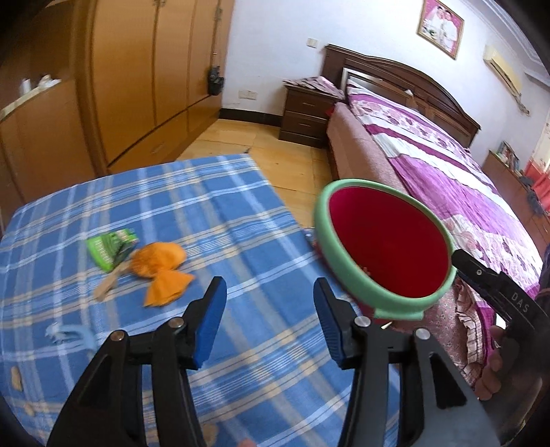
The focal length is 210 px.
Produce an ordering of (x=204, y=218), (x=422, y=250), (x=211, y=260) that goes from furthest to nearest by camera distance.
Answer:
(x=422, y=250) > (x=204, y=218) > (x=211, y=260)

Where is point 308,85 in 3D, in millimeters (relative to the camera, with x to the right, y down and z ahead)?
(305, -1184, 1457)

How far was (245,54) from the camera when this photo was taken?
147.7 centimetres

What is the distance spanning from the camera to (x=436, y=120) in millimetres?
1517

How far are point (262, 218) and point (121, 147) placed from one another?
0.833 metres

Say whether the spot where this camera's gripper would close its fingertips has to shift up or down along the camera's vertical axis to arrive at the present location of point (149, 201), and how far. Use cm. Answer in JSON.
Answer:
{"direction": "up", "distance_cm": 7.3}

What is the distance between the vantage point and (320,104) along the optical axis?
150.2 cm

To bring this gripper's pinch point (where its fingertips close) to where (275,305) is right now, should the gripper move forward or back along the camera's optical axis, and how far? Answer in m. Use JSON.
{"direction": "forward", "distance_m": 0.073}

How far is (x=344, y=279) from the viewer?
0.731 feet

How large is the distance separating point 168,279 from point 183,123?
4.522ft

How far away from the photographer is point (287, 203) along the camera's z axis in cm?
120.4

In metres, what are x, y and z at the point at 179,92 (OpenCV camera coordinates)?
(-0.569, -0.830, 1.018)

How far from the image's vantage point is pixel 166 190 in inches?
11.58

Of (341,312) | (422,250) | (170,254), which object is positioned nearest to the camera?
(341,312)

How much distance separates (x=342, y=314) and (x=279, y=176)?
4.422ft

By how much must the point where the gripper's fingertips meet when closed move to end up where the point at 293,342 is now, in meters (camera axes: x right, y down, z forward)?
(0.020, 0.074, 0.048)

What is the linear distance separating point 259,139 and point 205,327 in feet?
6.073

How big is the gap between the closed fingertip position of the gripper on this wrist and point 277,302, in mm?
86

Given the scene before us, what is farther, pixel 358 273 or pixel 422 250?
pixel 422 250

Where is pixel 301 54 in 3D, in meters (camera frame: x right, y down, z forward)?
(0.272, -1.591, 1.444)

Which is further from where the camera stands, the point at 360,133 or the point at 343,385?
the point at 360,133

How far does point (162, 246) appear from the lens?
0.647ft

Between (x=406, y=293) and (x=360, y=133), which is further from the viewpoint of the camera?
(x=360, y=133)

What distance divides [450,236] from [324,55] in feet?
6.504

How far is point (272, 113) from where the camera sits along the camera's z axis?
1.923 metres

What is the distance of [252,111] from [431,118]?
1.907 m

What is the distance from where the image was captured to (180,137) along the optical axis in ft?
4.143
